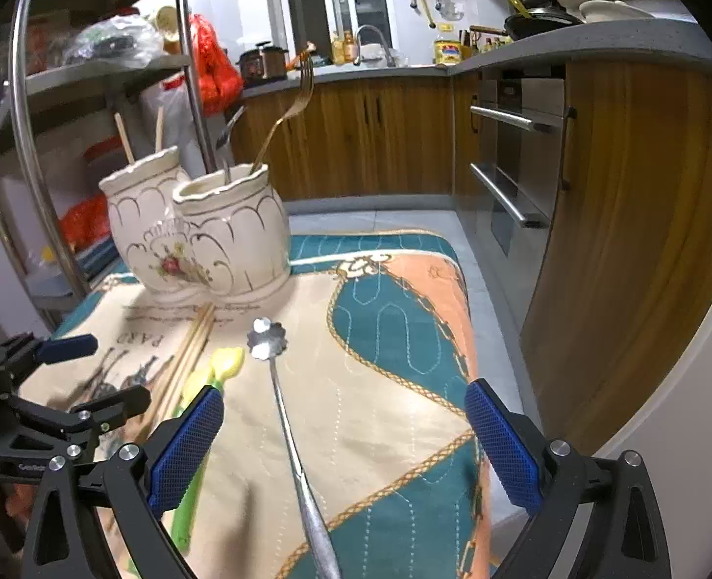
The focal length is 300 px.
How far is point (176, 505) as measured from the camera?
2.25 inches

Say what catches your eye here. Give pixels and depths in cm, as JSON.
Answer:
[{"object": "silver flower-bowl spoon", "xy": [291, 430], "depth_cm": 14.3}, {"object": "cloth", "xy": [394, 322], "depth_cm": 20.2}, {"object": "cream two-pot ceramic holder", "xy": [198, 233], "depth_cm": 19.2}]

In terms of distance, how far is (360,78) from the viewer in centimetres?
121.0

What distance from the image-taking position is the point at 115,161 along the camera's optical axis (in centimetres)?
60.5

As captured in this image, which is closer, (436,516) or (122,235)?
(436,516)

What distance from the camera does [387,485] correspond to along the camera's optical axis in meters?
0.11

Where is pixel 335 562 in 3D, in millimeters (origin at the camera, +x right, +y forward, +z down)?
(-7, 85, 111)

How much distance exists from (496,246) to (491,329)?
26.0 centimetres

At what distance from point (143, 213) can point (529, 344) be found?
72.8cm

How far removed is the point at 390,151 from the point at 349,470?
153.7 centimetres

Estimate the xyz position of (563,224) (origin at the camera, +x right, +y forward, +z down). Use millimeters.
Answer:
(374, 443, -120)

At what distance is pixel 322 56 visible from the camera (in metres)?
1.62

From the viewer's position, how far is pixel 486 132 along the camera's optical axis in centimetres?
82.8

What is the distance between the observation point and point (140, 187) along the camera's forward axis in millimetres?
186

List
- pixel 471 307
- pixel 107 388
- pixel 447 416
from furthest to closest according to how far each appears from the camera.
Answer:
pixel 471 307 → pixel 107 388 → pixel 447 416

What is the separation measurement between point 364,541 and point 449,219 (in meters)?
1.56

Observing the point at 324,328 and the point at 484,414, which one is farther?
the point at 324,328

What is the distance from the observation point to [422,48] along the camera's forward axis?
56.06 inches
